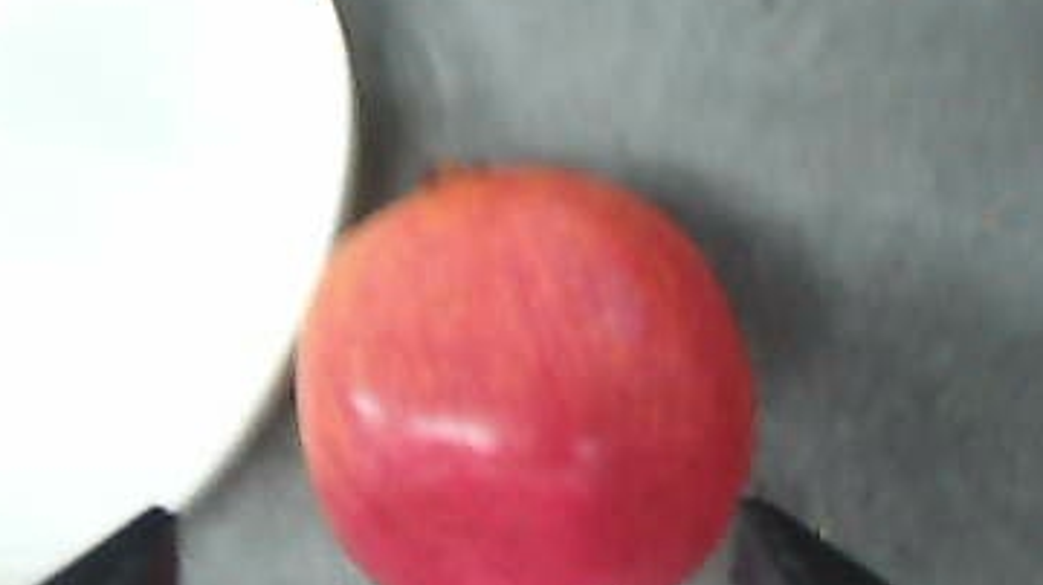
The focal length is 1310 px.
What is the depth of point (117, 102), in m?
0.344
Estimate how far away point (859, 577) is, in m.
0.108
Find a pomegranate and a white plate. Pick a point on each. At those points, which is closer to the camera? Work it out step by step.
Pomegranate: pixel (525, 383), depth ≈ 19.2 cm
White plate: pixel (30, 181), depth ≈ 34.9 cm
Compare the depths: 19.2 < 34.9
Closer: pomegranate
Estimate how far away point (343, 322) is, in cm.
20.9
